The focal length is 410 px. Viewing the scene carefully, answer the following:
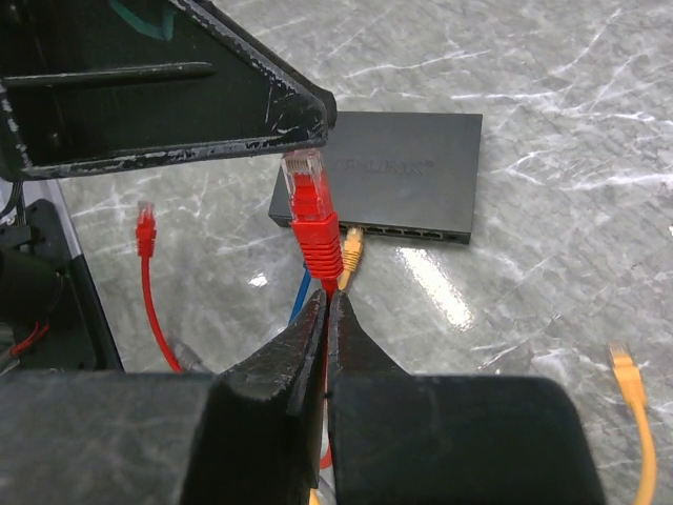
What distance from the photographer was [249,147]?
0.120 metres

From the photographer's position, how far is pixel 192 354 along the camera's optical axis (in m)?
0.339

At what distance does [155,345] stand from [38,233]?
0.600 feet

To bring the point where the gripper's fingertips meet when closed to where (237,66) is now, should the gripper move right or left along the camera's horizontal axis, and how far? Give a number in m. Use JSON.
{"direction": "left", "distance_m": 0.024}

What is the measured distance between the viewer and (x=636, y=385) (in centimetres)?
25.8

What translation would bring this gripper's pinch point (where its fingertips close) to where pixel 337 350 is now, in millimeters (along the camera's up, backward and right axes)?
(-4, 59, 4)

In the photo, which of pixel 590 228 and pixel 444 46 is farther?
pixel 444 46

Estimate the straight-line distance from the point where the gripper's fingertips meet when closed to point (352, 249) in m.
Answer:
0.171

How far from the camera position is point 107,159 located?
11.6 centimetres

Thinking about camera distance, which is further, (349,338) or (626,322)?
(626,322)

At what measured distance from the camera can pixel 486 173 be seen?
33.0cm

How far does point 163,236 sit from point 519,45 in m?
0.363

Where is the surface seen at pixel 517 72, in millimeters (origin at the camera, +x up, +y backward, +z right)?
(152, -351, 149)

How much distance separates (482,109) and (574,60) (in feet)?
0.285

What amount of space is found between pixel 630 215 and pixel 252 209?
0.975ft

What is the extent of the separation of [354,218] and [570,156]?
17.4cm

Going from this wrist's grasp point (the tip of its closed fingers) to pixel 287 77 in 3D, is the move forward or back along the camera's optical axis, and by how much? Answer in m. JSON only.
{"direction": "back", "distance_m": 0.033}

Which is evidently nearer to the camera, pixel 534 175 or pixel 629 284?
pixel 629 284

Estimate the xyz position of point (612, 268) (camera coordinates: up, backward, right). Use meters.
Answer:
(-0.013, -0.287, 0.188)

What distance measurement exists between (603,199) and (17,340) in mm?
503

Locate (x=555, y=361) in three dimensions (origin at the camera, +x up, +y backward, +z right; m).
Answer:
(-0.075, -0.277, 0.143)

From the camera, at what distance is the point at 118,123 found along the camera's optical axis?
0.116m

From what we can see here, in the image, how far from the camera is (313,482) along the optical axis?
8.3 cm

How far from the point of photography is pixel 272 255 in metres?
0.350

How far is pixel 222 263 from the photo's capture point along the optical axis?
0.359 m

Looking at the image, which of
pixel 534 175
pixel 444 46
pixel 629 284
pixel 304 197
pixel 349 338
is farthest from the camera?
pixel 444 46

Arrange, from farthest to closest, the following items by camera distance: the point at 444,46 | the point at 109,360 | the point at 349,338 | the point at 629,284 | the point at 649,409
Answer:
the point at 444,46, the point at 109,360, the point at 629,284, the point at 649,409, the point at 349,338
